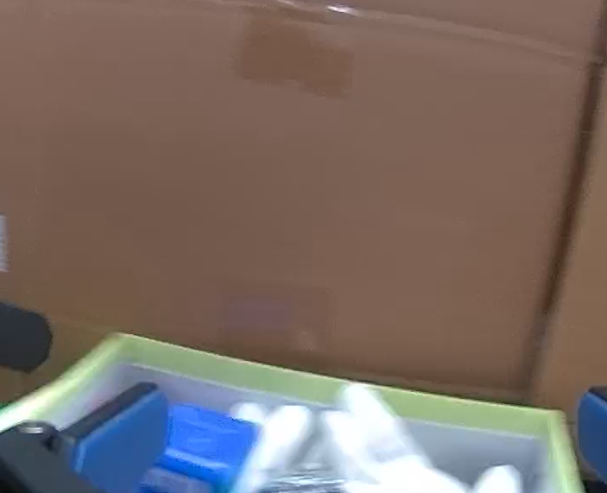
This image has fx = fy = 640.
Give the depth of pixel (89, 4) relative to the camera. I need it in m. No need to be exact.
approx. 0.35 m
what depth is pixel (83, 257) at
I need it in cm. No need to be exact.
approx. 39 cm
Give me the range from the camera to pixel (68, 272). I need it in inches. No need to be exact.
approx. 15 in
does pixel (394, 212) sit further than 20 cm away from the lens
yes
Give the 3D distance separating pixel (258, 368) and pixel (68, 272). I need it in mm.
approx. 134 mm
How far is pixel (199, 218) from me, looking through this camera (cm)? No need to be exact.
approx. 38 cm
